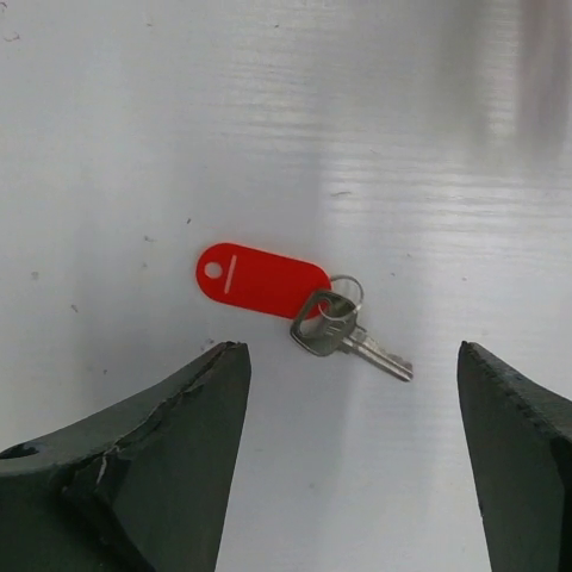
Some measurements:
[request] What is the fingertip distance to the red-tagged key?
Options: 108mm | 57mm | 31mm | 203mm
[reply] 57mm
